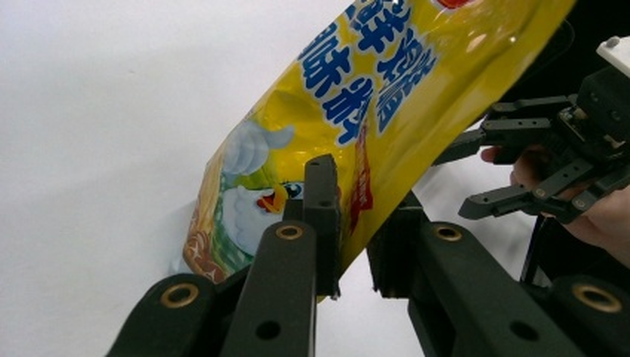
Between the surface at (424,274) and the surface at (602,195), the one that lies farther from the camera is the surface at (602,195).
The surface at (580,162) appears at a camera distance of 9in.
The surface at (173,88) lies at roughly 9in from the camera.
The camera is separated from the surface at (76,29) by 8in.
